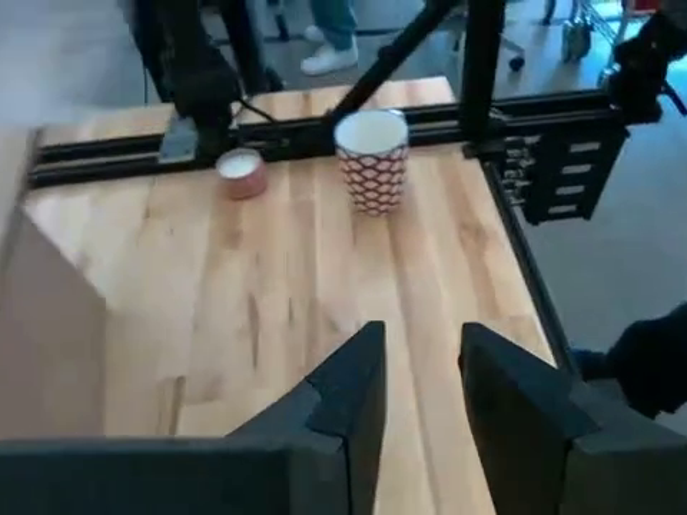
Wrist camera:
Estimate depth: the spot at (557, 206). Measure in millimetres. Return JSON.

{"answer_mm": 739}

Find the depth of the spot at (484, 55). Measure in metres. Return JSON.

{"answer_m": 0.562}

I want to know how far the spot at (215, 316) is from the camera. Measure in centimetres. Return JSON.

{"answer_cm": 50.4}

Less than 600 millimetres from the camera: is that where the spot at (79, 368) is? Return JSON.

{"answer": true}

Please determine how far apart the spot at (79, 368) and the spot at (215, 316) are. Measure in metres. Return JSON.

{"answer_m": 0.129}

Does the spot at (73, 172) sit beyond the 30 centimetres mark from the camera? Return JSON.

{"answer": true}

